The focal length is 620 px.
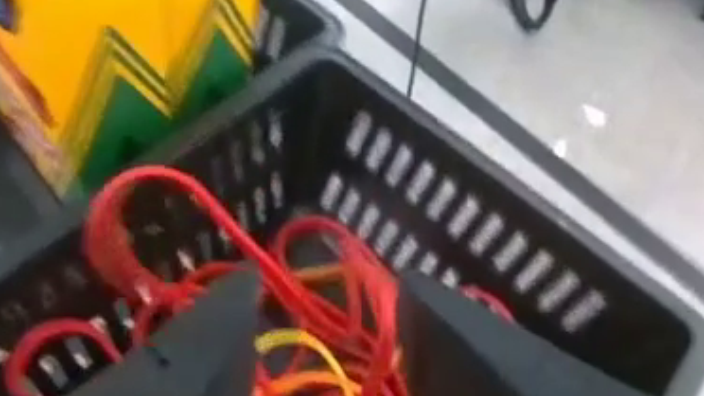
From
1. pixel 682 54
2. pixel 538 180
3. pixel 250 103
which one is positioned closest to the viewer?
pixel 250 103

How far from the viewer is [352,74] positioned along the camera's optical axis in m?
0.156

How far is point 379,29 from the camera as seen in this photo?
172.0 cm

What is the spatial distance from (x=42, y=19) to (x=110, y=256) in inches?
2.01

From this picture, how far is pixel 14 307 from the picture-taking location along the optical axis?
116mm

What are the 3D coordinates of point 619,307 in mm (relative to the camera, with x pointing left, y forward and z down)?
(-59, 144, 24)

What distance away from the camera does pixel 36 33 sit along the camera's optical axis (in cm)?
10.9

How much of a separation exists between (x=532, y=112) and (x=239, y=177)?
1.598 metres

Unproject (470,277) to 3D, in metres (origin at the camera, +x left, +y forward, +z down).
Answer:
(-0.030, 0.163, 0.020)

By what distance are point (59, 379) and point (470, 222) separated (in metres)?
0.107

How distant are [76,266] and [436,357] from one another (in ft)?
0.257

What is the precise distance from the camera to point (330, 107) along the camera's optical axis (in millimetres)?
164

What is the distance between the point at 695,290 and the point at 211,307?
5.179ft

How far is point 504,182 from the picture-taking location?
14.7 centimetres

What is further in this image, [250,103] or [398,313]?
[250,103]

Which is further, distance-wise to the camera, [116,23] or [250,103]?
[250,103]

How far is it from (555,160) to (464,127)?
0.235 m

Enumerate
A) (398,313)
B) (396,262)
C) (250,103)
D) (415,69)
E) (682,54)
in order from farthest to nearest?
1. (682,54)
2. (415,69)
3. (396,262)
4. (250,103)
5. (398,313)

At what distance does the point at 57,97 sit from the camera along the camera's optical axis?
0.122m

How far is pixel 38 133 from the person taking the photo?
14.5 centimetres

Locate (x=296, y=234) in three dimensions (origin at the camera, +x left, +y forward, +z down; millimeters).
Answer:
(17, 185, 11)

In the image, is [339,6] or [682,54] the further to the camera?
[682,54]

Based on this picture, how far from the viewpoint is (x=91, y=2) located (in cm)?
11.1
